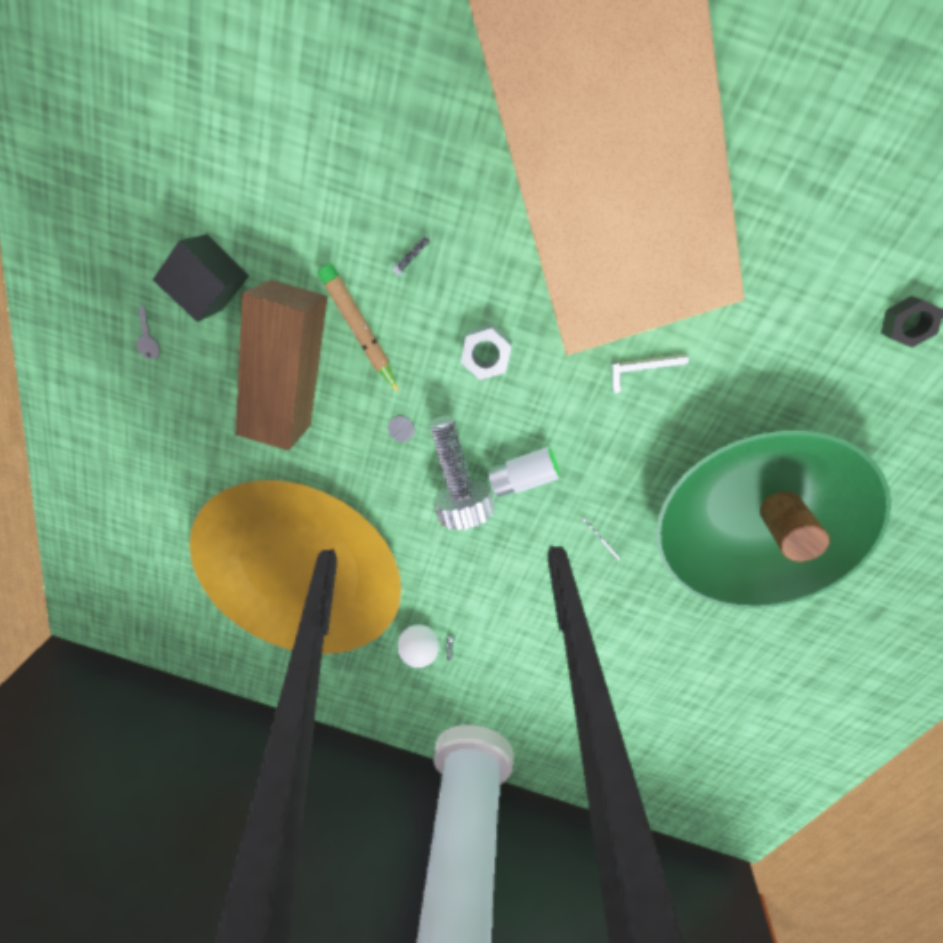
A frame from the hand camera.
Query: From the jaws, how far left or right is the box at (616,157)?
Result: Around 103mm to the right.
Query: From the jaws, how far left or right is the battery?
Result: Around 64mm to the right.
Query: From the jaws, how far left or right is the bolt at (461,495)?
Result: Around 17mm to the right.
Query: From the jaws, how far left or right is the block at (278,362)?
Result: Around 110mm to the left.
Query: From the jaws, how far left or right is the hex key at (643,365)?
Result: Around 143mm to the right.
